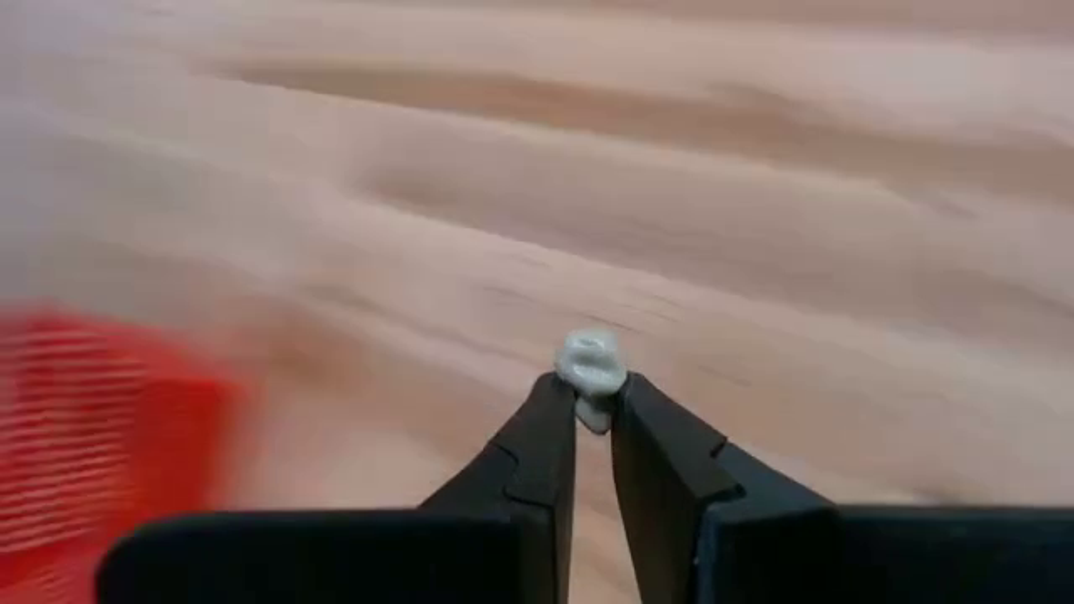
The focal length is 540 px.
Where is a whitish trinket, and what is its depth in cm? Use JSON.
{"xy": [589, 359], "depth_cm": 10.0}
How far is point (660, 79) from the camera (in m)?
0.185
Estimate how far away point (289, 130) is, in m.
0.248
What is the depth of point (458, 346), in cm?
21.1
